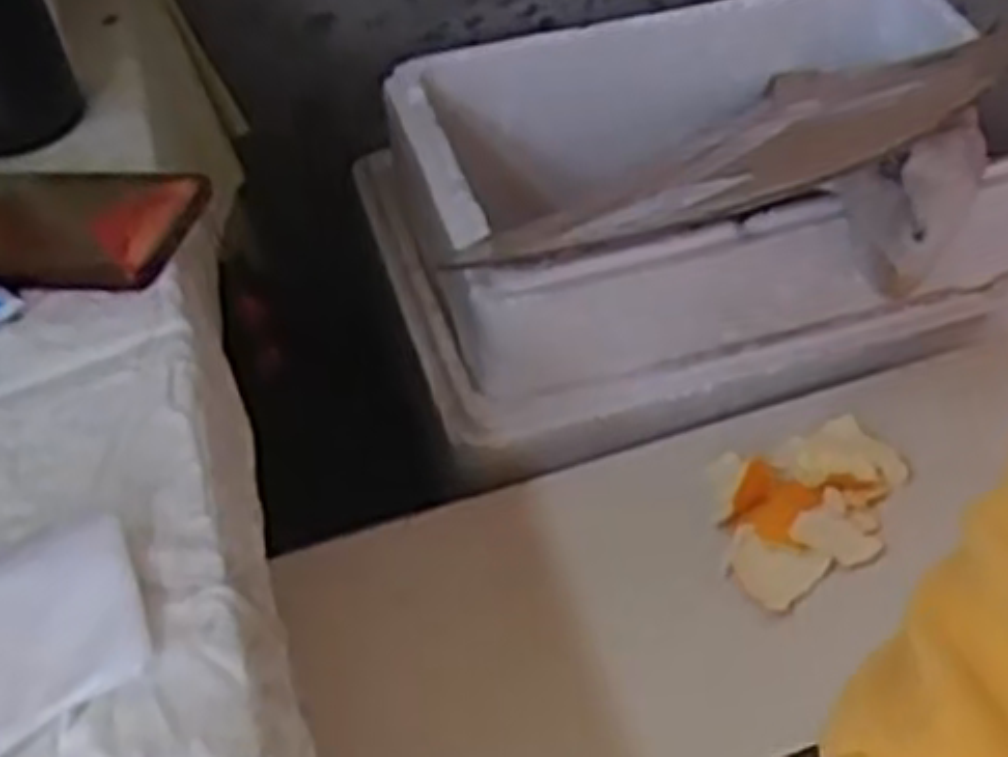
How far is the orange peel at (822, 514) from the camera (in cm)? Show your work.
Endpoints: (718, 526), (907, 463)
Real size: about 11.0 cm
Size in the image = sqrt((907 - 718)^2 + (526 - 463)^2) = 199 px
Focal length: about 1380 px
Distance = focal length * real size / size in the image = 1380 * 11.0 / 199 = 76.3 cm
